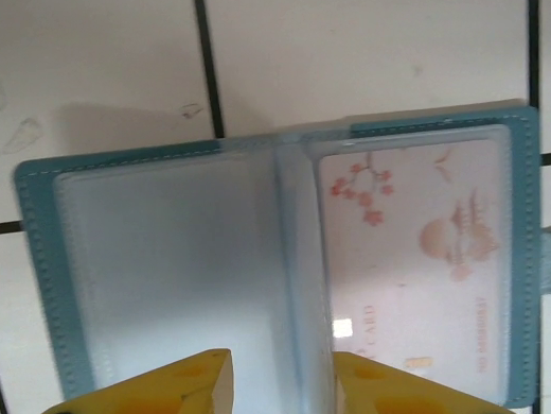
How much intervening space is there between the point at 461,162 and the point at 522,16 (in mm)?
48

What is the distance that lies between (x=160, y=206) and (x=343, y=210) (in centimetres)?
5.7

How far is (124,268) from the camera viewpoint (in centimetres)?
13.4

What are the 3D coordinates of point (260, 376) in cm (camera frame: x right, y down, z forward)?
(-0.5, 5.7, 13.9)

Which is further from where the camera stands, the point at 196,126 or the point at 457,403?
the point at 196,126

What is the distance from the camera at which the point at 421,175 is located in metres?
0.128

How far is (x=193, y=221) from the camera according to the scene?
0.132 m

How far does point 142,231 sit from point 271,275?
0.043 m

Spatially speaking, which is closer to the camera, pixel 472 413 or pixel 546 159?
pixel 472 413

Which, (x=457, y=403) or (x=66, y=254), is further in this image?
(x=66, y=254)

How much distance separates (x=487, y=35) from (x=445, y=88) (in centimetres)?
1.9

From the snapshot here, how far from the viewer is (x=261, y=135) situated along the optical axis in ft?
0.447

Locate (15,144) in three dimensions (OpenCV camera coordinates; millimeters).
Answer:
(-87, -21, 139)

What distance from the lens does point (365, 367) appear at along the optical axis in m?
0.080

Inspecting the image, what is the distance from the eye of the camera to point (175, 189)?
13.1 centimetres

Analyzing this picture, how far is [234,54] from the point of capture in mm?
132

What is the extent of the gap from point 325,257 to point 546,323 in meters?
0.083

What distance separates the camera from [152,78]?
134 mm

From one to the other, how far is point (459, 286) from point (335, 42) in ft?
0.284

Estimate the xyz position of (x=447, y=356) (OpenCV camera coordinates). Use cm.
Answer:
(5.8, 5.0, 14.0)

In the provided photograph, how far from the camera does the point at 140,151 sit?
0.138 meters
